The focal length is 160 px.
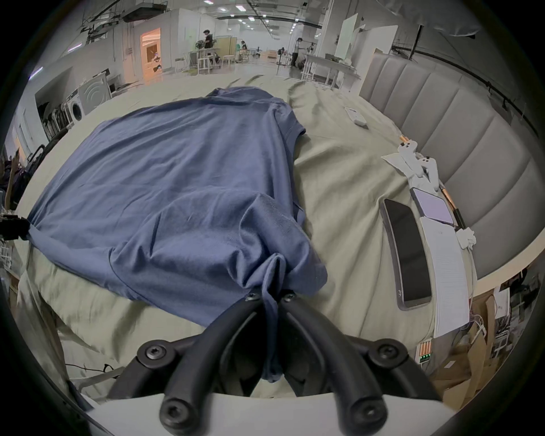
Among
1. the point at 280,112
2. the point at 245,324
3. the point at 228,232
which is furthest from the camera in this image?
the point at 280,112

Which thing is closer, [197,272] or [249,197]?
[197,272]

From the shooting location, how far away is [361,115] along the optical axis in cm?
41.4

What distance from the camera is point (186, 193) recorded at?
169mm

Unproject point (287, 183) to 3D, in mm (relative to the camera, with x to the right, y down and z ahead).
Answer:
(18, -40, 185)

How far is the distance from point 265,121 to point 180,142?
16.4cm

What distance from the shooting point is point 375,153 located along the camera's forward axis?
0.990 ft

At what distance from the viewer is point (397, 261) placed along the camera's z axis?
15.8cm

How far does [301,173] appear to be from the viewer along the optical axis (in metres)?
0.216

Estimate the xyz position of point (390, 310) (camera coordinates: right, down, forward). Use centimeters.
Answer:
(13.5, 10.5, 13.2)

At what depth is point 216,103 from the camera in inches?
12.37

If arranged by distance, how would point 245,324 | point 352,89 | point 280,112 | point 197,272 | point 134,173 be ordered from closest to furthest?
point 245,324, point 197,272, point 134,173, point 280,112, point 352,89

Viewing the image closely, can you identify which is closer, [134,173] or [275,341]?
[275,341]

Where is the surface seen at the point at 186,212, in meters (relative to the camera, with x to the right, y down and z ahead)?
(-0.087, -0.006, 0.149)

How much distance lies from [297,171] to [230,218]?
12.2 cm

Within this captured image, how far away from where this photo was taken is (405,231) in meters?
0.183

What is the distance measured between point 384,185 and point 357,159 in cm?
7.1

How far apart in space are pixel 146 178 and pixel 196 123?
16.7 centimetres

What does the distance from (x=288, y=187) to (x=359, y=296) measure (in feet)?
0.471

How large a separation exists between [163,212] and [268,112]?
29.2cm

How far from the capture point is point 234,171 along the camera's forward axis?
200 mm

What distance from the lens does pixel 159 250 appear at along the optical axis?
125 mm

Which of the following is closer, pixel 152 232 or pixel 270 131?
pixel 152 232
